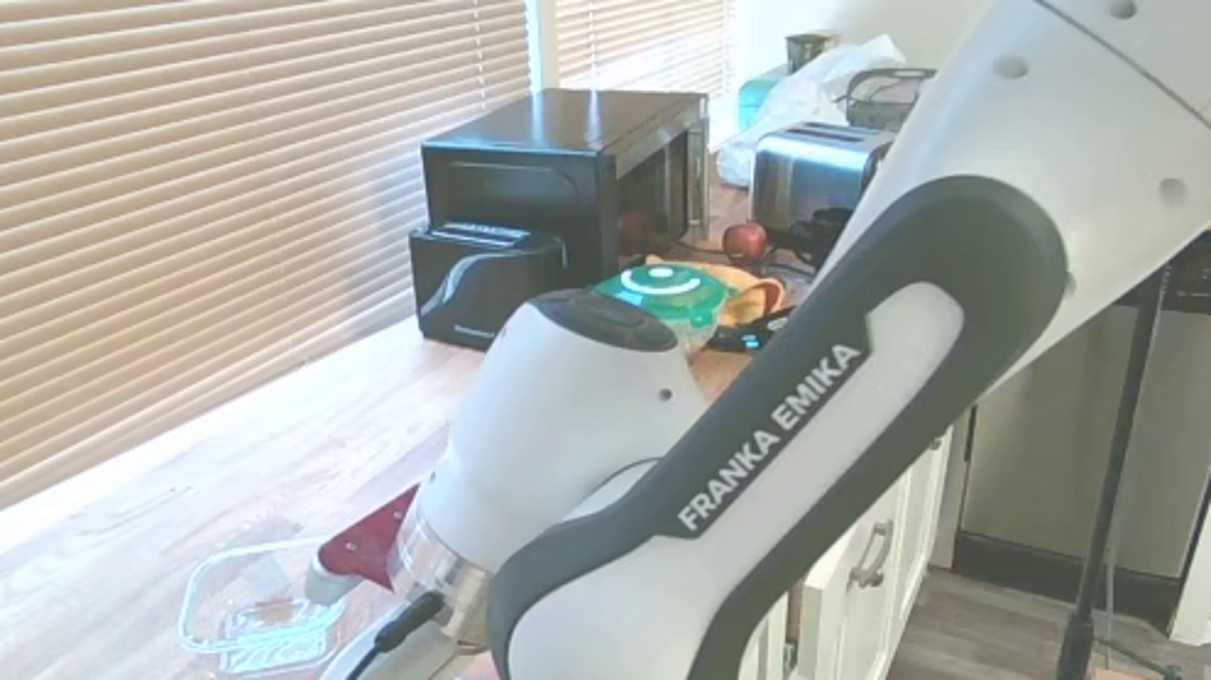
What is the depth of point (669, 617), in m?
0.336
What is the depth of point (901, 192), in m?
0.320
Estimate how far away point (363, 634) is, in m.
0.457
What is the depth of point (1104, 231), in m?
0.304
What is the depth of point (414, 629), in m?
0.469
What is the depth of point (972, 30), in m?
0.343
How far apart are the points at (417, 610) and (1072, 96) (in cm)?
34.1
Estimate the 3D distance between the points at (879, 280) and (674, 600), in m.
0.128
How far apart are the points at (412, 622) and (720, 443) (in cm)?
20.1
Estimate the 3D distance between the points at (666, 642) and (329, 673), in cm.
18.6
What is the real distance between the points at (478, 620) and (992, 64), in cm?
32.6
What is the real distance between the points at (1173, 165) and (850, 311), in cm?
10.9
